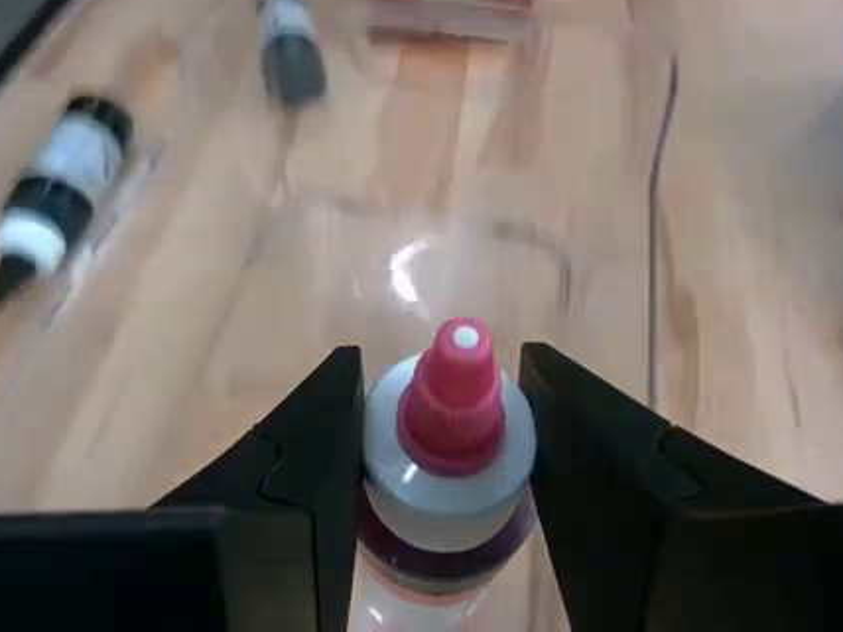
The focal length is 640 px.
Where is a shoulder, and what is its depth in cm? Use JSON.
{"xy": [446, 485], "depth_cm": 8.4}
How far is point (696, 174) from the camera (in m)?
0.321
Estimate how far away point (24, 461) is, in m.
0.239
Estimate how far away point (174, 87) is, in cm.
37.5
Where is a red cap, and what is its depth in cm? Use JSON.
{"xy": [455, 361], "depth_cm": 7.6}
